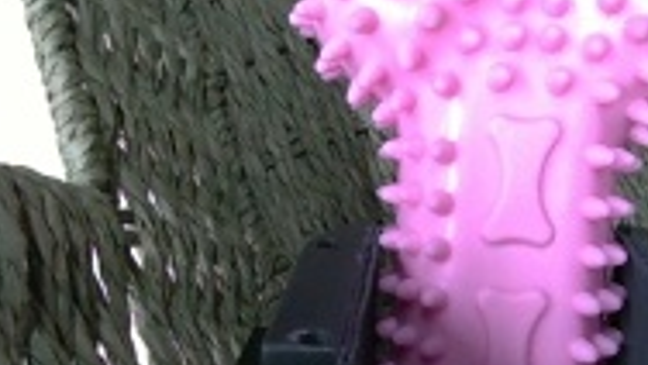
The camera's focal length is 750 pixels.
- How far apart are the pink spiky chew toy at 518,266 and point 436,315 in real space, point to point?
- ~1.0cm
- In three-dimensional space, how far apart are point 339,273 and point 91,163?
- ~5.8cm
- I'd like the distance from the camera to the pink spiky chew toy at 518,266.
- ~7.7cm
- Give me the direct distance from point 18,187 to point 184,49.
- ~9.1cm
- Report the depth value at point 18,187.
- ~10.2cm
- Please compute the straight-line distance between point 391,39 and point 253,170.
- ~11.2cm
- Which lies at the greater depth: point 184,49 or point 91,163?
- Point 184,49
